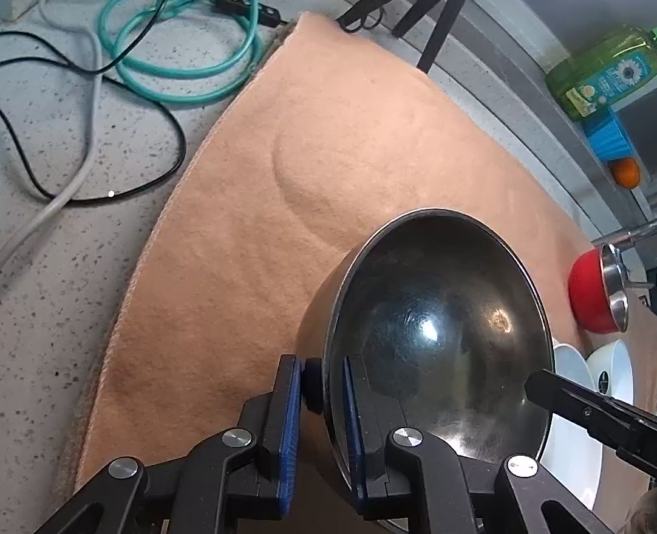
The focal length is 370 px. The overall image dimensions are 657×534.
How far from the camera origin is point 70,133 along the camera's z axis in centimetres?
18.7

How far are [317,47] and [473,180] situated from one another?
0.19 meters

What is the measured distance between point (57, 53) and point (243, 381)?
10.56 inches

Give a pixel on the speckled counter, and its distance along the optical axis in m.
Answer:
(31, 351), 0.145 m

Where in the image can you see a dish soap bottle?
[608, 71]

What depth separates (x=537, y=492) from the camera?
0.06m

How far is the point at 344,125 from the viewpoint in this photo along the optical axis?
0.26 metres

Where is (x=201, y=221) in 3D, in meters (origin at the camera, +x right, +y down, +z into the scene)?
(-0.065, -0.023, 0.182)

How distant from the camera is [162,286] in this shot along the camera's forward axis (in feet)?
0.53

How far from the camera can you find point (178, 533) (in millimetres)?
48

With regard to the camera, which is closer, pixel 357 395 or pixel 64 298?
pixel 357 395

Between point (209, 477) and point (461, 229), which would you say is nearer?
point (209, 477)

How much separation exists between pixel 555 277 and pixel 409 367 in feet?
0.97

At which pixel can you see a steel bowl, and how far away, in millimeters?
(439, 326), 184 millimeters

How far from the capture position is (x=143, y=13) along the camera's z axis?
216mm

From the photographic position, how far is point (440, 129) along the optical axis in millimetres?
328

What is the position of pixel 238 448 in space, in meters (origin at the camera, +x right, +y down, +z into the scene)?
(-0.020, 0.040, 0.075)

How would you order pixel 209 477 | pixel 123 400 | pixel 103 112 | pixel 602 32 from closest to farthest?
pixel 209 477, pixel 123 400, pixel 103 112, pixel 602 32

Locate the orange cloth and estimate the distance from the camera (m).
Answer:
[329, 157], 0.242 m

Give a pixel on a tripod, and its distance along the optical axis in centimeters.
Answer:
(447, 13), 28.8 centimeters

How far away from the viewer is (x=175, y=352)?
15.9 cm

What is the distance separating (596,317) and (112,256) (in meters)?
0.44
